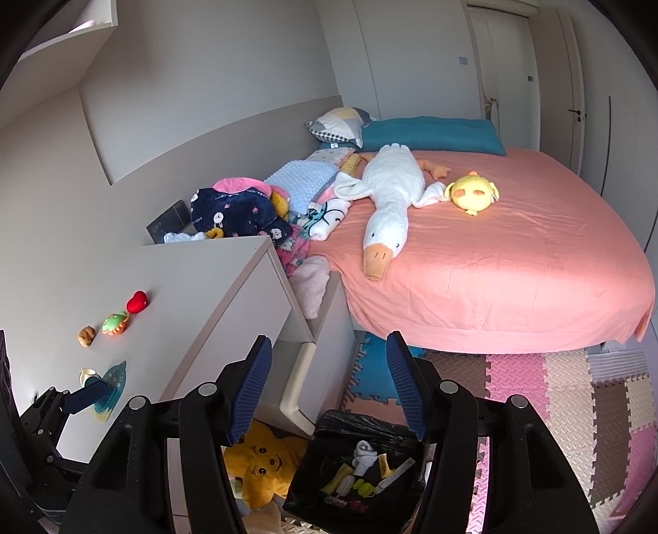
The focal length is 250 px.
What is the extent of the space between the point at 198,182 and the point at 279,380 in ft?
2.43

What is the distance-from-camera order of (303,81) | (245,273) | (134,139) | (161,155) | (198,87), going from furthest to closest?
(303,81) > (198,87) > (161,155) > (134,139) > (245,273)

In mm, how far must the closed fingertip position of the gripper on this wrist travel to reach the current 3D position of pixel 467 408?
79

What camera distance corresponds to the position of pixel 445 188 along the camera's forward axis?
97.8 cm

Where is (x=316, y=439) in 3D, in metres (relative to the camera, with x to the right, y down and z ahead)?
(-0.037, 0.484, 0.638)

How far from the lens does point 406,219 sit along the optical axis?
30.77 inches

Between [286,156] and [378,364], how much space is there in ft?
4.06

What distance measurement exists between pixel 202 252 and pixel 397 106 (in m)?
2.74

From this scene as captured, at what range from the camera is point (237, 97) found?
3.046ft

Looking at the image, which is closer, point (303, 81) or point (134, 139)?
point (134, 139)

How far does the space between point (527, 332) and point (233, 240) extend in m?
0.98

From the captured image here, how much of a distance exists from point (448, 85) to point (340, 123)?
1548 millimetres

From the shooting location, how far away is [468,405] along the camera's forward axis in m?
0.07

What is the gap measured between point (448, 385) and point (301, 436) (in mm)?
914

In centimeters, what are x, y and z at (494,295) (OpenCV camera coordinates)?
(52.6, 6.1, 67.9)

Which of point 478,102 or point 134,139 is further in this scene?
point 478,102

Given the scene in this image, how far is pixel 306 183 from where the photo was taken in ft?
3.18

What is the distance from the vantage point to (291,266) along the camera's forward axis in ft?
2.55

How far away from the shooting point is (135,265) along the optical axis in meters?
0.52

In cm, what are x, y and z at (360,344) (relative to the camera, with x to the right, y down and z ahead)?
(13.7, 30.0, 108.3)

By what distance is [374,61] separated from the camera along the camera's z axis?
1939mm

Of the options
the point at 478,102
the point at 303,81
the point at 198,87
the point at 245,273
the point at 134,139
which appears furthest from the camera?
the point at 478,102

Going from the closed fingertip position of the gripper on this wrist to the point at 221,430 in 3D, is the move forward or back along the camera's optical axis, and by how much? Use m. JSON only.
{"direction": "back", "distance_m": 0.069}

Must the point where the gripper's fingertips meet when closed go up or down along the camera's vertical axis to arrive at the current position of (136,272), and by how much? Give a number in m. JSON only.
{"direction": "up", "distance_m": 0.046}

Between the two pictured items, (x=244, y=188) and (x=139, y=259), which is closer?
(x=139, y=259)

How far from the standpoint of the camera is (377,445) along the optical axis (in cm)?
69.7

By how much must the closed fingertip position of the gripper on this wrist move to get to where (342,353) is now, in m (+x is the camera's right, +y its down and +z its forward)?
(0.046, 0.241, 0.747)
